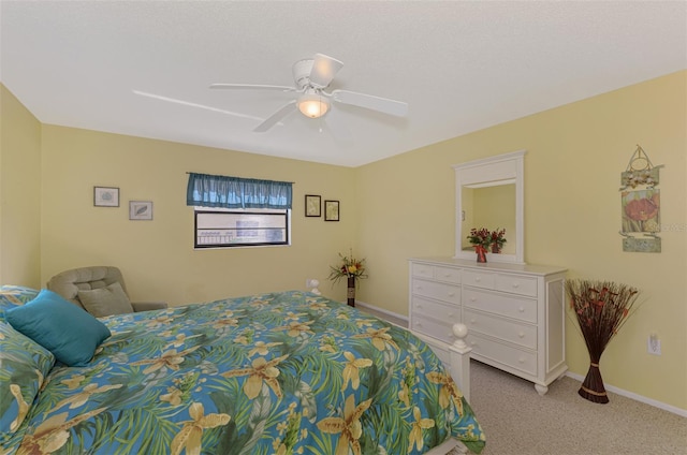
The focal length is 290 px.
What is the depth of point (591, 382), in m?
2.25
